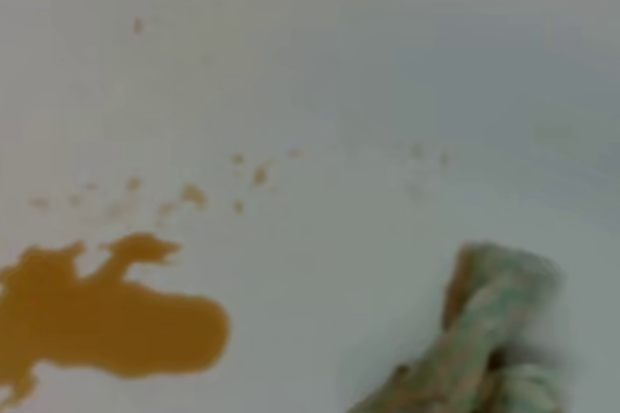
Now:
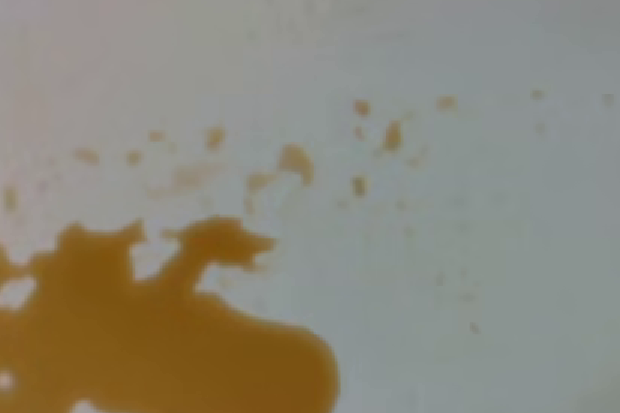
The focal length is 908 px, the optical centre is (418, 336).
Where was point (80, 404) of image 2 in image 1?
[39, 363]
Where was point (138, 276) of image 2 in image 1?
[81, 275]
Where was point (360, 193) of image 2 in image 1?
[239, 211]
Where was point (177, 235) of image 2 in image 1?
[108, 247]
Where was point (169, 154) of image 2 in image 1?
[102, 196]
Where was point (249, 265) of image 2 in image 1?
[162, 261]
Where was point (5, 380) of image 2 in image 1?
out of view
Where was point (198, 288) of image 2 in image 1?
[125, 278]
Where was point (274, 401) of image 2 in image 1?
[184, 345]
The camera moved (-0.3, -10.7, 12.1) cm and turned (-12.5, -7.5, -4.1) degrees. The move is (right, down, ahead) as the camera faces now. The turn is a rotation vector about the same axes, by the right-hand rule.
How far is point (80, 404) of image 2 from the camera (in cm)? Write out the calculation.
Match in image 1: (39, 363)
Lens distortion: small
Without the rotation = (39, 363) rotated by (12.5, 7.5, 4.1) degrees = (172, 143)
Parallax in y = 143 − 404 = -261 px
Pixels from centre = 143 − 336 = -193 px
Depth = (focal length × move down − pixels from centre × move ahead) ÷ parallax = (908 × (-10.7) − (-193) × 12.1) ÷ (-261) = (-9715.6 − (-2335.3)) ÷ (-261) = -7380.3 ÷ (-261) = 28.3 cm
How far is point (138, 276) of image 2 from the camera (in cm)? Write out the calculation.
Match in image 1: (81, 275)
Lens distortion: small
Without the rotation = (81, 275) rotated by (12.5, 7.5, 4.1) degrees = (212, 56)
Parallax in y = 56 − 276 = -220 px
Pixels from centre = 56 − 336 = -280 px
Depth = (focal length × move down − pixels from centre × move ahead) ÷ parallax = (908 × (-10.7) − (-280) × 12.1) ÷ (-220) = (-9715.6 − (-3388)) ÷ (-220) = -6327.6 ÷ (-220) = 28.8 cm
